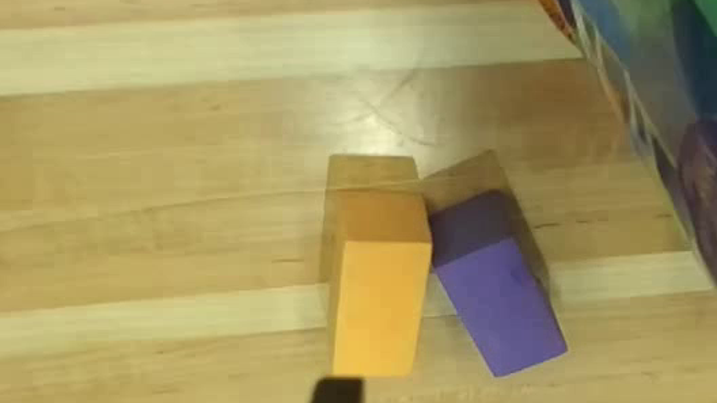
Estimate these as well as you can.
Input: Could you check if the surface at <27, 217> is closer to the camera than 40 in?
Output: Yep
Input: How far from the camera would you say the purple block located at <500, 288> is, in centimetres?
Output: 42.8 cm
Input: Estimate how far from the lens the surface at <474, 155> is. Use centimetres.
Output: 44.1 cm
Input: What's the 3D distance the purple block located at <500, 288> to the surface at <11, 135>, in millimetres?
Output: 209 mm
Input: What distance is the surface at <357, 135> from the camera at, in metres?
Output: 0.431 m
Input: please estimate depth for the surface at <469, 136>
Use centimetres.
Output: 43.6 cm
